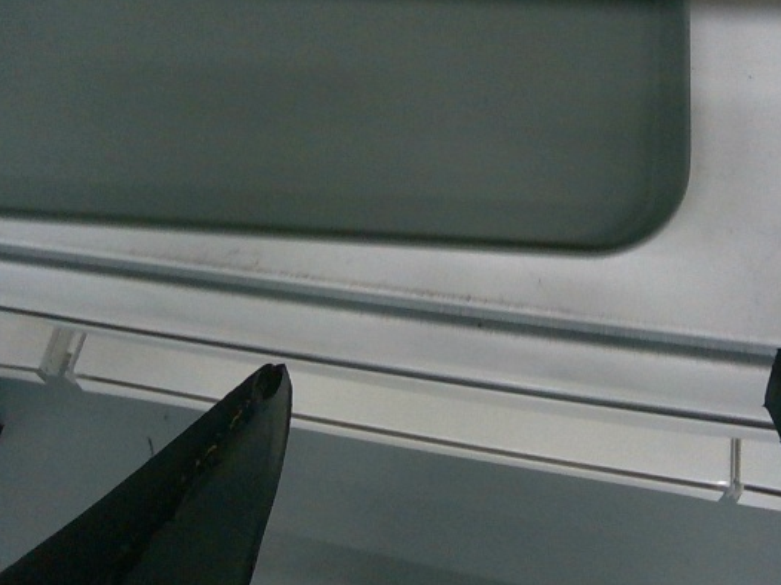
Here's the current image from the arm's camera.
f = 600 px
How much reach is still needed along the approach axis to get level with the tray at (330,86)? about 15.5 cm
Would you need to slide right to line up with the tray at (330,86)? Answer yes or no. no
